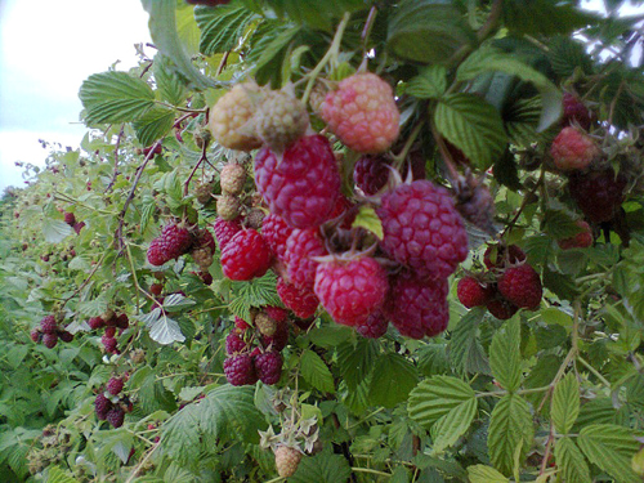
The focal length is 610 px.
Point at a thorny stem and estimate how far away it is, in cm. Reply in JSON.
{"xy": [326, 57], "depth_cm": 15.6}
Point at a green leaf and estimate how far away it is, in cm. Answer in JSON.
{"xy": [519, 71], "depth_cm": 14.6}
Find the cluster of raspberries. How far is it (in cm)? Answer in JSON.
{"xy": [502, 284], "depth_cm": 25.4}
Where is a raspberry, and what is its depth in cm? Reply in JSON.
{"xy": [423, 228], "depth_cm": 15.8}
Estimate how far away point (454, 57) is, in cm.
17.3
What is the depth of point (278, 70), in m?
0.165
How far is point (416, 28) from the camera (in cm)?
16.6
